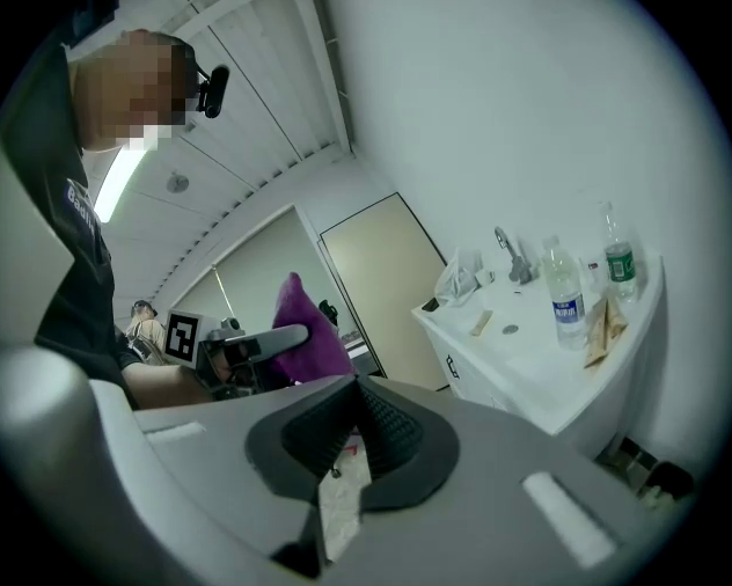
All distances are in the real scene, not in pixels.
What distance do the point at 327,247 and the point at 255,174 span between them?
1.44 m

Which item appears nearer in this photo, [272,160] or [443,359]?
[443,359]

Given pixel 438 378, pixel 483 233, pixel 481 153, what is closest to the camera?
pixel 481 153

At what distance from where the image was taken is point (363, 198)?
2.00 metres

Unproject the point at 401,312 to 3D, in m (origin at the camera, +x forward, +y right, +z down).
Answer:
(1.506, 0.308, 0.167)

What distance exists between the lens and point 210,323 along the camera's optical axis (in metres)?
0.17

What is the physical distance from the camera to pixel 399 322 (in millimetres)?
1501

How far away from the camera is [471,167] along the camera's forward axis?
61.7 cm

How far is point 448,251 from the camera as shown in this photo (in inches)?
52.79

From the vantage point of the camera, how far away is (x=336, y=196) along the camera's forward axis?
2.01 meters

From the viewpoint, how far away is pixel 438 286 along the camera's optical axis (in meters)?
1.00

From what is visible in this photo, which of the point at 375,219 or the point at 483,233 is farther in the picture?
the point at 375,219

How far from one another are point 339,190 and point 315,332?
2.26 m

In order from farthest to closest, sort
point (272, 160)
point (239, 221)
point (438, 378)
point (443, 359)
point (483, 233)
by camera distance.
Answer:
point (239, 221) → point (272, 160) → point (438, 378) → point (443, 359) → point (483, 233)

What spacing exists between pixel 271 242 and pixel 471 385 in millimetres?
2681

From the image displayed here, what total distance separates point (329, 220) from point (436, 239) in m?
1.31

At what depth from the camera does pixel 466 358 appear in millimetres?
416

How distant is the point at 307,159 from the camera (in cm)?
193.5

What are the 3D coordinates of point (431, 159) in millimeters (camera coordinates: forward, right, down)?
(841, 388, -783)

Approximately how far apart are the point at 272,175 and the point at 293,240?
946 millimetres

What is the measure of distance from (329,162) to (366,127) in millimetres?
828

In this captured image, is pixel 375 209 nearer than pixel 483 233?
No

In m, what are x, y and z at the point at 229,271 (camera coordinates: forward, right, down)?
(2.350, -2.158, -0.328)
